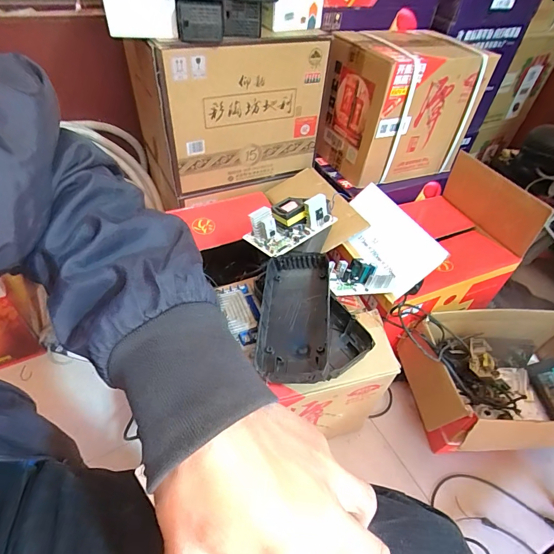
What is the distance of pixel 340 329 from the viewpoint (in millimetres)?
613

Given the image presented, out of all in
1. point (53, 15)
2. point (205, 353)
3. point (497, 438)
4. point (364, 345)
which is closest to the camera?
point (205, 353)

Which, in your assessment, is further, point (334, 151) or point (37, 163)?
point (334, 151)

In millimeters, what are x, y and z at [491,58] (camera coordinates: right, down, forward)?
(471, -479, 793)

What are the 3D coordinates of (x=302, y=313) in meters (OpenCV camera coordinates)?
(0.041, 0.059, 0.571)

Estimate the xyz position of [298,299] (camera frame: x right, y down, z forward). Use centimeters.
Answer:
(3.6, 3.8, 59.0)

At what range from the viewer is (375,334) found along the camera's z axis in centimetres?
61.5

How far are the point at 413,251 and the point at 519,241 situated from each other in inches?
11.57

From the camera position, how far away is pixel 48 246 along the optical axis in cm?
22.8

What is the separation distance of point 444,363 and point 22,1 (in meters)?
1.190

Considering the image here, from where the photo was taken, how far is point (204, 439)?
6.58 inches

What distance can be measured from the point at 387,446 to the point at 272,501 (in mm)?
733

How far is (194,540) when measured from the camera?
17.1 cm

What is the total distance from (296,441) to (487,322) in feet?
2.619

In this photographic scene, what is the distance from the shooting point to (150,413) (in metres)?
0.180

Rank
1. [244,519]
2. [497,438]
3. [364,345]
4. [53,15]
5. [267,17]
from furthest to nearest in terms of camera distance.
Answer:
1. [53,15]
2. [267,17]
3. [497,438]
4. [364,345]
5. [244,519]

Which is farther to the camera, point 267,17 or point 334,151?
point 334,151

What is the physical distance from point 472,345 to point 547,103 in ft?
3.445

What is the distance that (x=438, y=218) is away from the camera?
3.096 ft

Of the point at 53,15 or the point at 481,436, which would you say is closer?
the point at 481,436

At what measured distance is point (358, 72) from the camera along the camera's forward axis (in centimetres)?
78.3

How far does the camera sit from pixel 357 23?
83.5cm

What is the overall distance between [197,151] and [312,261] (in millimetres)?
396
